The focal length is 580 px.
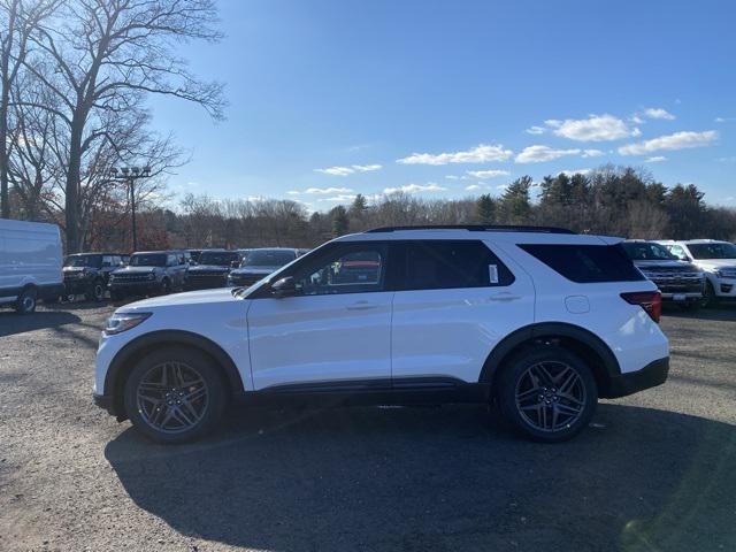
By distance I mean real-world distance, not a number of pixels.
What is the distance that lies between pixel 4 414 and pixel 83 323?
9.22m

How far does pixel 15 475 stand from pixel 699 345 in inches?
396

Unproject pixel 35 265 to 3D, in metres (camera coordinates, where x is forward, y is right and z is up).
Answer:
(18.25, -10.41, 0.34)

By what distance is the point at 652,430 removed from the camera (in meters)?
5.41

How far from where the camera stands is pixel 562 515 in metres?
3.74

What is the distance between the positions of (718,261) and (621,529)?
611 inches

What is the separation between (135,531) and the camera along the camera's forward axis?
359 cm

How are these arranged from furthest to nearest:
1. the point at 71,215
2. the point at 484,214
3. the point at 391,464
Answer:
the point at 484,214 > the point at 71,215 > the point at 391,464

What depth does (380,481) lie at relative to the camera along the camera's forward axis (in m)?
4.31

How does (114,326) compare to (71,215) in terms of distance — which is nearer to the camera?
(114,326)

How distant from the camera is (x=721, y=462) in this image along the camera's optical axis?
15.1 feet

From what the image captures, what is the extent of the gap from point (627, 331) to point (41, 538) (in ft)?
15.3

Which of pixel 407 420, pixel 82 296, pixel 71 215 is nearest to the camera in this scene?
pixel 407 420

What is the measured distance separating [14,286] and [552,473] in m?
17.6

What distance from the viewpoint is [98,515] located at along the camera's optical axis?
12.5ft

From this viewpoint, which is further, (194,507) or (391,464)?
(391,464)

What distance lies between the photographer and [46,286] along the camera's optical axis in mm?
18766

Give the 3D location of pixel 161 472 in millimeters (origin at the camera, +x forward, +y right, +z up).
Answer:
(4539, -1606, -1525)

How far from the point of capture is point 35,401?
6.75m

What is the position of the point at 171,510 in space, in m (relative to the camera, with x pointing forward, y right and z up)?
(3.88, -1.31, -1.56)

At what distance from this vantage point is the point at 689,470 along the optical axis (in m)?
4.45

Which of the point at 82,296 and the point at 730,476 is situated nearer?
the point at 730,476

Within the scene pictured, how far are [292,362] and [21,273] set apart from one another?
52.6 ft
